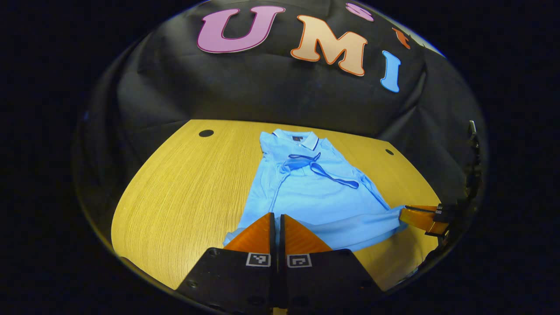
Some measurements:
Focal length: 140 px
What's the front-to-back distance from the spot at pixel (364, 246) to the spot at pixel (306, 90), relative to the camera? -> Approximately 31 cm
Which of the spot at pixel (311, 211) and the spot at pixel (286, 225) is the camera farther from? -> The spot at pixel (311, 211)
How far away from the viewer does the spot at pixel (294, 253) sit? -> Approximately 7 cm
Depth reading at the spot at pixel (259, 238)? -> Approximately 9 cm
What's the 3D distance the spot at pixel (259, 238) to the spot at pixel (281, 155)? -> Approximately 28 cm
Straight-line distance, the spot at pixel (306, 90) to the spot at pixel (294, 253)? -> Approximately 55 cm
